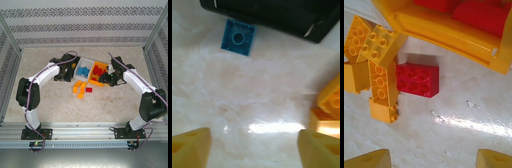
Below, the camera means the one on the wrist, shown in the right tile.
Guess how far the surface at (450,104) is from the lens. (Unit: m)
Estimated at 0.224 m.
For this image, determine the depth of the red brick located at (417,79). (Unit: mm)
216 mm or so.
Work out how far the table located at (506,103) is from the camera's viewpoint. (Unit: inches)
Depth: 7.4 in.
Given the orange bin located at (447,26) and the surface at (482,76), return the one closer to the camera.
The closer one is the orange bin located at (447,26).
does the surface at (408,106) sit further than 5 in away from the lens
Yes.
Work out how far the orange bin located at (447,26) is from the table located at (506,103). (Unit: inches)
3.8 in or so.
